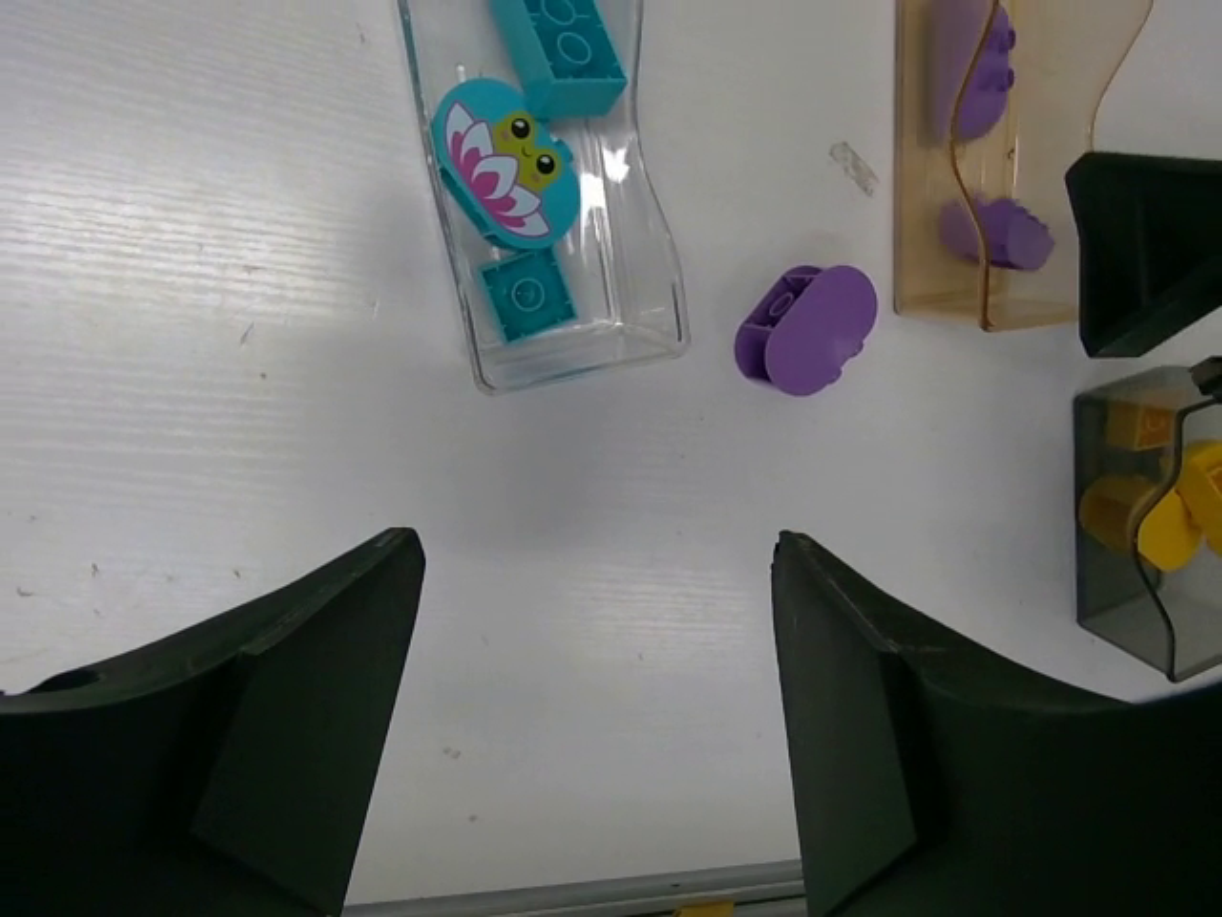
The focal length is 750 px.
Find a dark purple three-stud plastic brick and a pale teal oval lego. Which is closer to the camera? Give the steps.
Dark purple three-stud plastic brick: pixel (948, 37), depth ≈ 33.8 cm
Pale teal oval lego: pixel (524, 209), depth ≈ 27.6 cm
Comparison: 27.6 < 33.8
Closer: pale teal oval lego
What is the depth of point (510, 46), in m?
0.267
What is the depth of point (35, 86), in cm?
25.3
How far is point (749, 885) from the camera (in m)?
0.439
